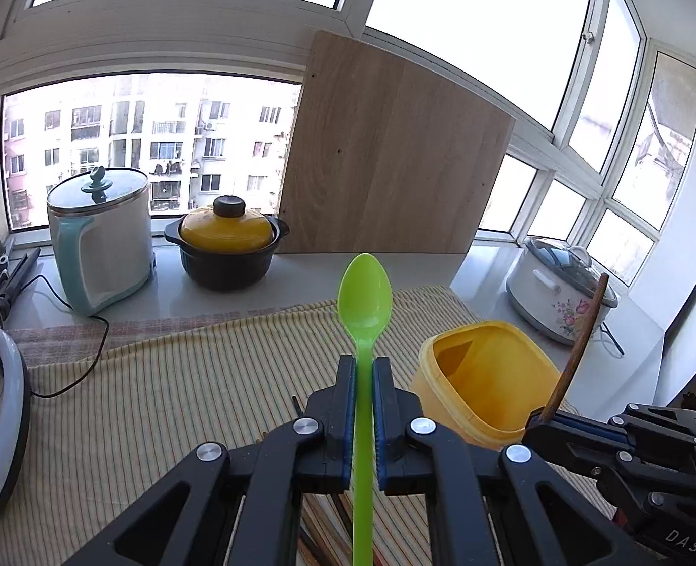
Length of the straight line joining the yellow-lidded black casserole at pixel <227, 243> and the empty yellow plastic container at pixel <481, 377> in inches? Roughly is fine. Best guess: 14 inches.
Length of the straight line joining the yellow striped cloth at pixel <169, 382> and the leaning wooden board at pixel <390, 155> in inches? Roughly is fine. Best guess: 21 inches.
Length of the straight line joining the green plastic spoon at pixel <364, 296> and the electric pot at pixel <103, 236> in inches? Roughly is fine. Best guess: 13 inches.
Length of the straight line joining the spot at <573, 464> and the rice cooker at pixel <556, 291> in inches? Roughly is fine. Best guess: 21 inches.
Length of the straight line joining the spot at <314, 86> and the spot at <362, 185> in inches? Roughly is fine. Best guess: 8 inches.
